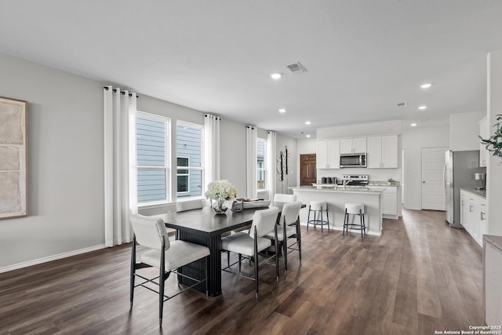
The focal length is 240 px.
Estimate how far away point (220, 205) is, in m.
3.021
